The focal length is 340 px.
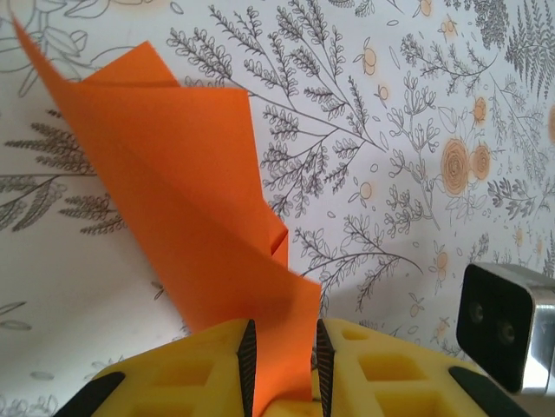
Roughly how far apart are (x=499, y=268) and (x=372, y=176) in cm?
7.3

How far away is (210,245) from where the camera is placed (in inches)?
3.97

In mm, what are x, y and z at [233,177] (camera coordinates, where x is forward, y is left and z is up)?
(123, 17, 11)

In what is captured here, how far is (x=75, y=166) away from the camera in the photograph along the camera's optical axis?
100 mm

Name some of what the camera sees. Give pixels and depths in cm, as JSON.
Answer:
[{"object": "orange paper", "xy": [200, 200], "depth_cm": 11.1}]

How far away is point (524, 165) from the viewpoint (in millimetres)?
312

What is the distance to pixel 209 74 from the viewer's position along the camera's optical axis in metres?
0.124

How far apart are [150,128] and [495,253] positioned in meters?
0.291

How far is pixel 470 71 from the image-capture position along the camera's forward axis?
242mm

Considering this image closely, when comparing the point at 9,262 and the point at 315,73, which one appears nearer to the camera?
the point at 9,262

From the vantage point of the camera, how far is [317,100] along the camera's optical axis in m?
0.156

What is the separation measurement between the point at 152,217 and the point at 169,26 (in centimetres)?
6.7

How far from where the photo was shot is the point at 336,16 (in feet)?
0.528

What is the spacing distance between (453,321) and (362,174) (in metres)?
0.147

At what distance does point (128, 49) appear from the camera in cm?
10.7

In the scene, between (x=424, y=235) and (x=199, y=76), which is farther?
(x=424, y=235)

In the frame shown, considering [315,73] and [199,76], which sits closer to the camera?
[199,76]

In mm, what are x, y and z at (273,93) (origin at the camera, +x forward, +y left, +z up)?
(141, 3, 48)
